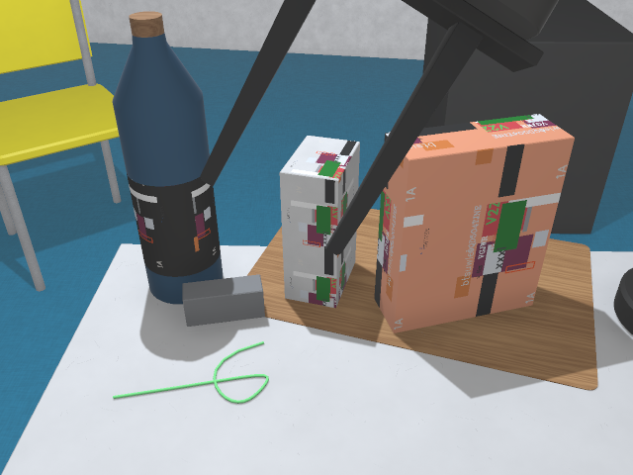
Tell me which of the box near column 469, row 220 and the surface at column 216, row 196 sits nearer to the lens. Tell me briefly.
Answer: The box near column 469, row 220 is the nearer one.
Tell me which of the surface at column 179, row 284 and the surface at column 76, row 429 sits nearer to the lens. Tell me briefly.
Answer: The surface at column 76, row 429 is the nearer one.
Tell me which of the surface at column 106, row 94 and the bottle near column 166, row 162 sits nearer to the lens. Tell me briefly.
Answer: The bottle near column 166, row 162 is the nearer one.
Tell me which of the surface at column 415, row 156 and the block near column 224, row 300 sits nearer to the lens. Tell me briefly.
Answer: The surface at column 415, row 156 is the nearer one.
Tell me which of the surface at column 378, row 267 and the surface at column 472, row 32 sits nearer to the lens. Tell me briefly.
Answer: The surface at column 472, row 32 is the nearer one.
In the actual world, the box near column 469, row 220 is how far from the bottle near column 166, row 162? (in inches) Tell me briefly.
Answer: approx 11.9 in
